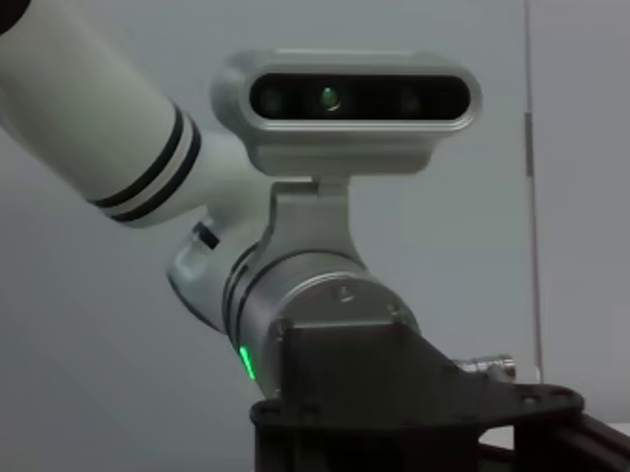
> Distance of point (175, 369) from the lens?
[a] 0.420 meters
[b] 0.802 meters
b
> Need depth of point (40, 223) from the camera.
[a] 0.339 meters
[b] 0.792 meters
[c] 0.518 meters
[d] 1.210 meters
b
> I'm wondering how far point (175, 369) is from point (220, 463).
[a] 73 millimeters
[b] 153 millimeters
a
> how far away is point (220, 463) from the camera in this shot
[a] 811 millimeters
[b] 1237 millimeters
a
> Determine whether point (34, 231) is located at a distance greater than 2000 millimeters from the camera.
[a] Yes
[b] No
b
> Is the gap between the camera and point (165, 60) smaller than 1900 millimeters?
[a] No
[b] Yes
b
